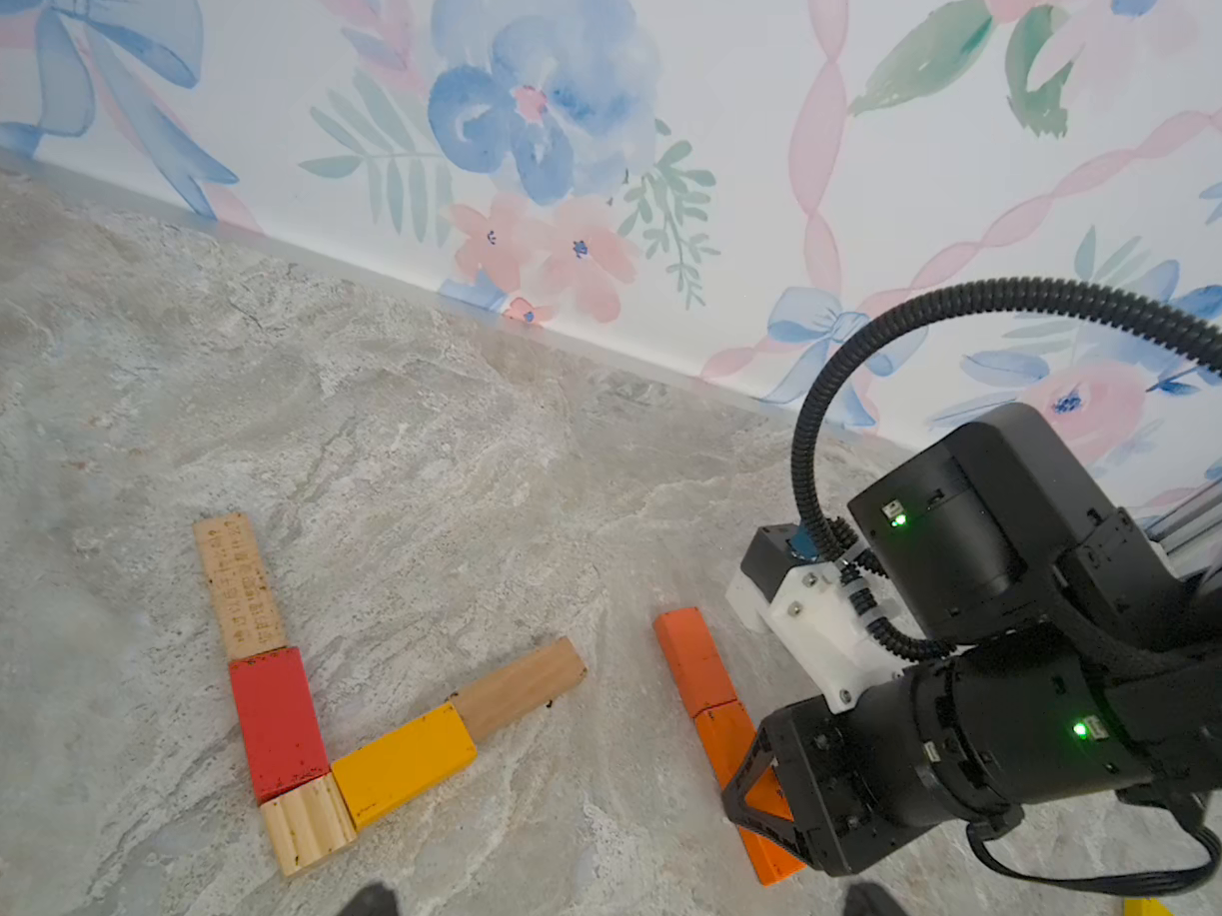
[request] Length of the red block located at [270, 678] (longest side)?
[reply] I'd guess 6.0 cm.
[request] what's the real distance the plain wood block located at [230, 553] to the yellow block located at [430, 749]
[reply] Roughly 13.4 cm in a straight line.
